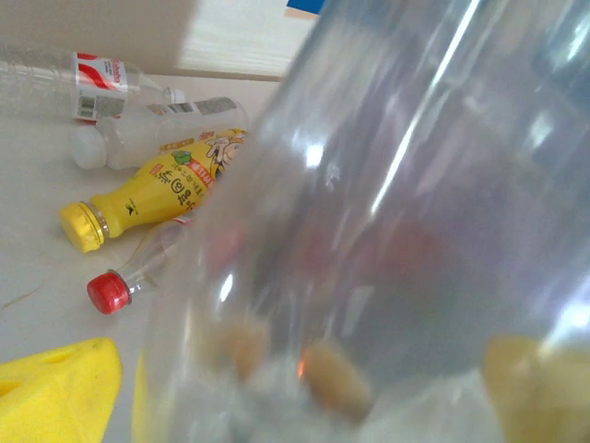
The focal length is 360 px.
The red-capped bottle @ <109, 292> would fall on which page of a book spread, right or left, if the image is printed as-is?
left

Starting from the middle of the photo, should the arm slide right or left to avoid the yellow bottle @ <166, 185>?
right

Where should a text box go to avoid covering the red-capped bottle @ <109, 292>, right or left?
right

